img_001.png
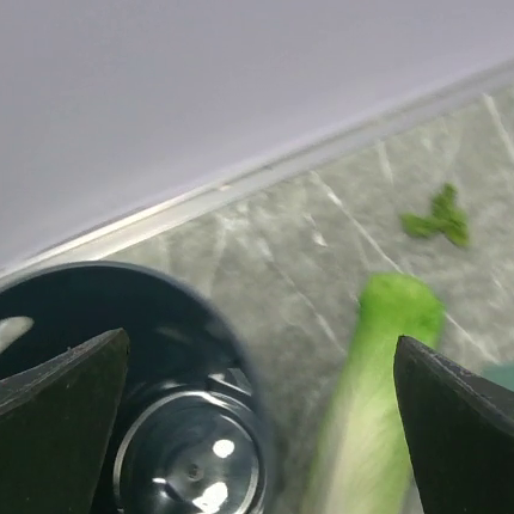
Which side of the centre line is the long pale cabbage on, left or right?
right
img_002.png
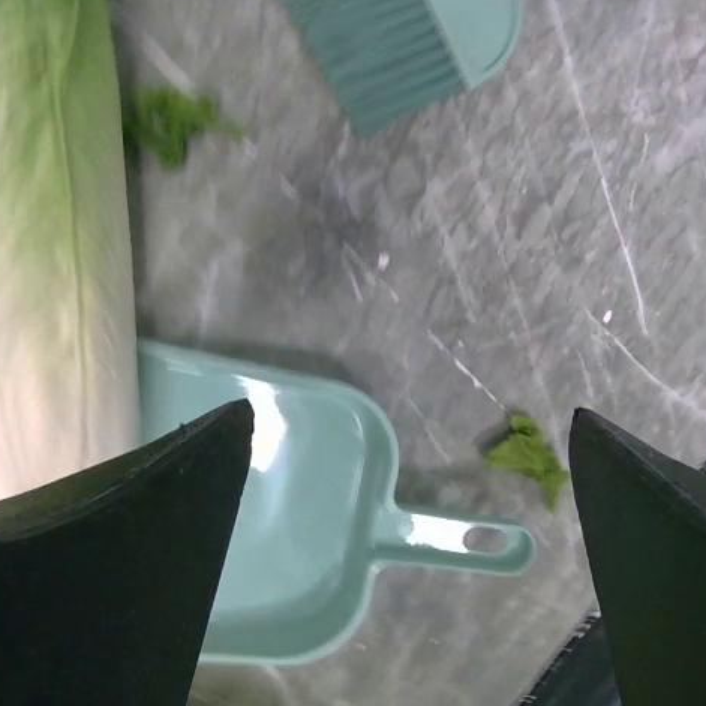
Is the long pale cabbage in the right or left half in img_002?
left
